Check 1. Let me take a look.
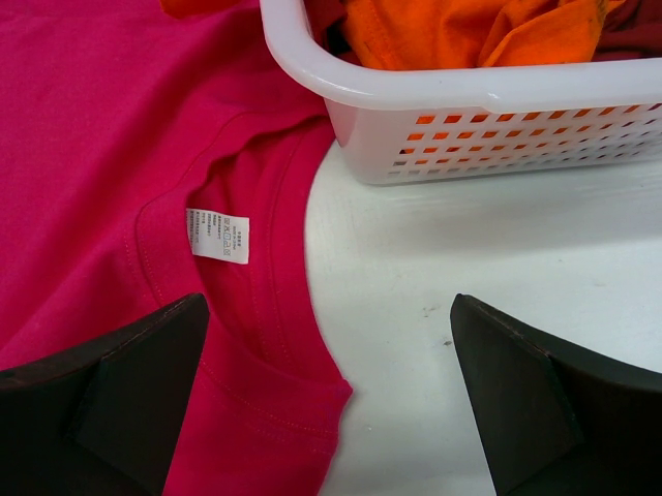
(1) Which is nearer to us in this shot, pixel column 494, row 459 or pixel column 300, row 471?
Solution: Pixel column 494, row 459 is nearer.
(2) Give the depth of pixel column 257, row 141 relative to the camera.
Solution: Its depth is about 0.23 meters.
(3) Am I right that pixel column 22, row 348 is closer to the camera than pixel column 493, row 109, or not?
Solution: no
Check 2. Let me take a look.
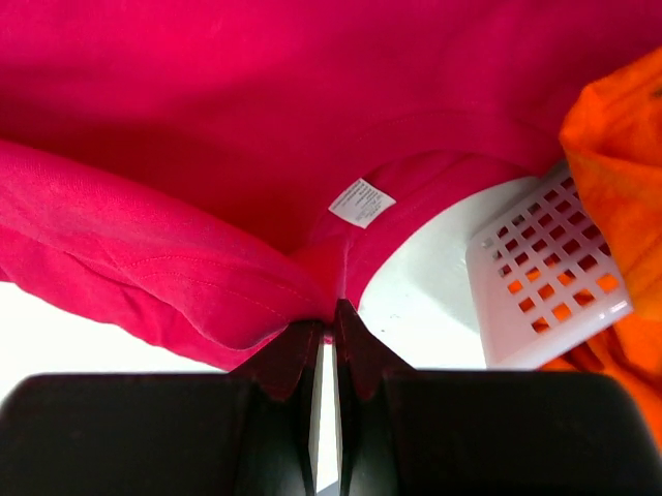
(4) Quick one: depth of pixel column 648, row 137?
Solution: 0.14 meters, roughly.
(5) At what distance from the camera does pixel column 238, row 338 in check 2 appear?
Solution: Looks like 0.15 meters.
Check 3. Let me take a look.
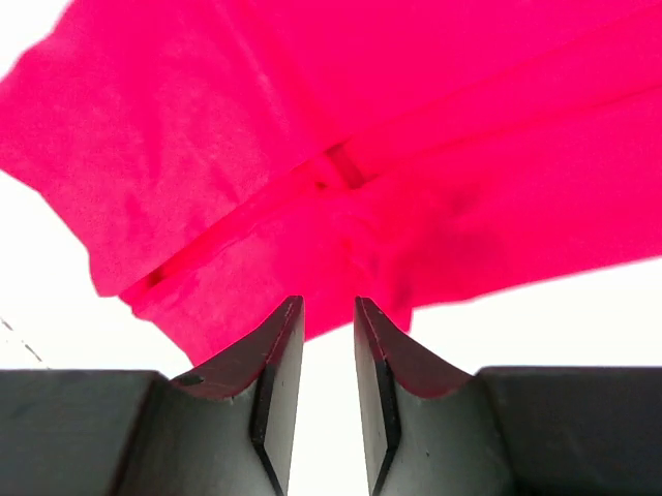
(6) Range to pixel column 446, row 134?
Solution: It's 0.20 meters away.
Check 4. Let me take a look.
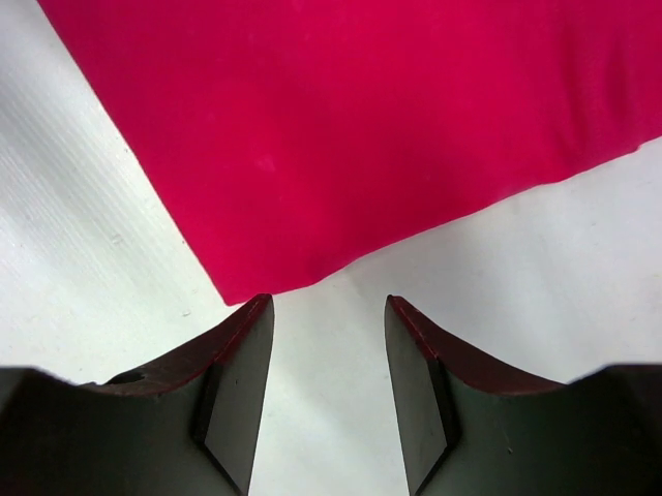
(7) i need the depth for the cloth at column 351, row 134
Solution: I'd say 0.17 meters.
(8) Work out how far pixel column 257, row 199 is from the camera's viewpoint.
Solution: About 0.19 meters from the camera.
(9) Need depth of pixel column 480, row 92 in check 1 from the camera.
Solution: Close to 0.12 meters.
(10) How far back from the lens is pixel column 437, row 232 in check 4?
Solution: I'd say 0.20 meters.
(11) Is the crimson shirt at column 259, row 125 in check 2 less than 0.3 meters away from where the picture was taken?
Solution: yes
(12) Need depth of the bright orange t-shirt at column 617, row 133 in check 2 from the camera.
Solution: About 0.15 meters from the camera.
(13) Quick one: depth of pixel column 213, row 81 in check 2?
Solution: Roughly 0.17 meters.
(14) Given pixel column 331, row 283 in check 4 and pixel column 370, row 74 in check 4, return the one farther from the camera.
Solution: Pixel column 331, row 283 in check 4 is further away.
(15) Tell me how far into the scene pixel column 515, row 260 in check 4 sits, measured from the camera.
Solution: About 0.20 meters from the camera.
